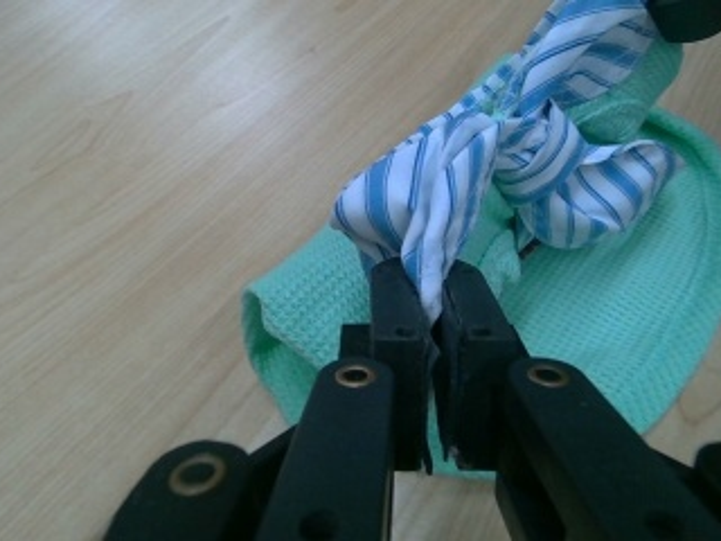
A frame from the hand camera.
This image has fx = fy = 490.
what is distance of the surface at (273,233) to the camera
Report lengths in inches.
Approx. 7.7 in.
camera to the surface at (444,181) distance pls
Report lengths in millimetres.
Approx. 90 mm.
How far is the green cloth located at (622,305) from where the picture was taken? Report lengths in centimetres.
Approx. 16.1 cm.
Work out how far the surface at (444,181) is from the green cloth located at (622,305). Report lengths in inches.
Approx. 4.1 in.
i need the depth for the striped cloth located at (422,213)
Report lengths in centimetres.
Approx. 9.3 cm.
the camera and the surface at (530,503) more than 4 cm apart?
Yes.
